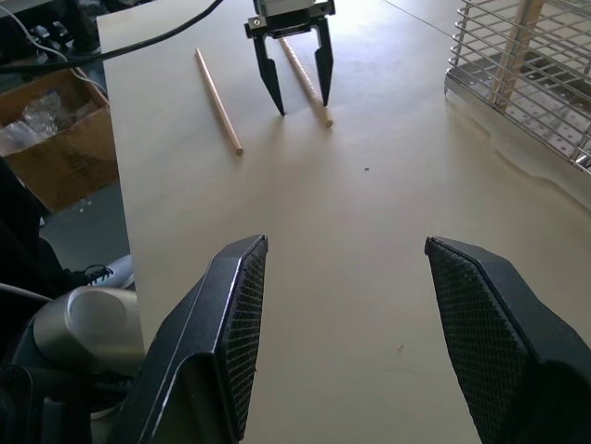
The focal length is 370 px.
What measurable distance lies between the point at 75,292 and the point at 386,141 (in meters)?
0.34

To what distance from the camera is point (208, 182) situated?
315mm

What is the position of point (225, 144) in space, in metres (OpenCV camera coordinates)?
(-0.067, -0.073, 0.347)

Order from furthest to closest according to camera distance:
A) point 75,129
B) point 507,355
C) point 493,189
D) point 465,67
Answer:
point 75,129 > point 465,67 > point 493,189 > point 507,355

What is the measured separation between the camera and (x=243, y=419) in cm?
7.1

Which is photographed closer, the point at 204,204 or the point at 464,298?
the point at 464,298

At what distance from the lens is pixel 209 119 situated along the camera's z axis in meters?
0.38

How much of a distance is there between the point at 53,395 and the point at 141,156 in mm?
222

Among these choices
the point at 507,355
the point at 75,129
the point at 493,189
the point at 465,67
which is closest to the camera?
the point at 507,355

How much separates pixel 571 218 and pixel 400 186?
0.374 feet

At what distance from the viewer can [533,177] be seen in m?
0.27

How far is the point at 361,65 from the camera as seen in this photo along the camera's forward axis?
1.344 feet

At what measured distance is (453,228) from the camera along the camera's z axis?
254mm

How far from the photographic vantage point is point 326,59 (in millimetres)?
339

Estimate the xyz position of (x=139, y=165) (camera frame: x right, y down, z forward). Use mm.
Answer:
(-147, -53, 343)

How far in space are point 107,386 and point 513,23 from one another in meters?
0.49

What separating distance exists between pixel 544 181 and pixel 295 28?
0.24 metres

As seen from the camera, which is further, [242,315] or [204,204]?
[204,204]

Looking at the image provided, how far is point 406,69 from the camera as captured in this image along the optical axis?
0.40 metres

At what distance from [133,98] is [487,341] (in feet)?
1.48

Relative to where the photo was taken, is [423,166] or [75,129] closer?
[423,166]

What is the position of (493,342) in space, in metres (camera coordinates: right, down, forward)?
(0.036, 0.022, 0.067)

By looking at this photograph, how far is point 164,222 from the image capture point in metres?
0.29
